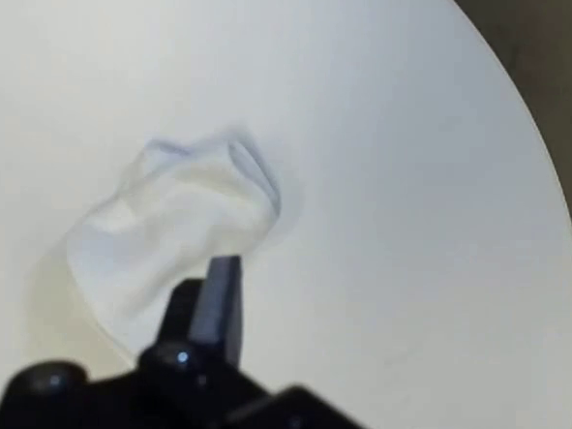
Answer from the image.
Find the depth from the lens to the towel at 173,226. About 20.1 in
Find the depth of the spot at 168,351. About 4.6 in
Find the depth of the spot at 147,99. About 19.1 in
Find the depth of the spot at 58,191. About 20.1 in
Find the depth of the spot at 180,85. About 19.0 in
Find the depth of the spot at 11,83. About 18.9 in
